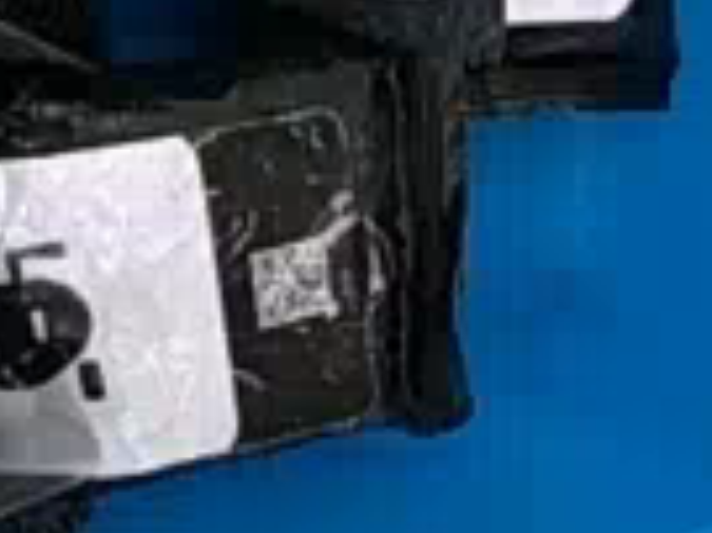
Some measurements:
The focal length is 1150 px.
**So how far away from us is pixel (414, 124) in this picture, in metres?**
About 0.193 metres from the camera.

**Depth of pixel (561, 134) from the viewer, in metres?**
The camera is 0.254 metres from pixel (561, 134).

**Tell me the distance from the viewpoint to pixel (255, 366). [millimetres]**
Approximately 191 millimetres.

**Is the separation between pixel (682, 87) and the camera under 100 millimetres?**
no

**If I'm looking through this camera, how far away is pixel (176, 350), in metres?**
The depth is 0.186 metres.

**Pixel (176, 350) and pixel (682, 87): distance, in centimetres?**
11.7 centimetres or so.

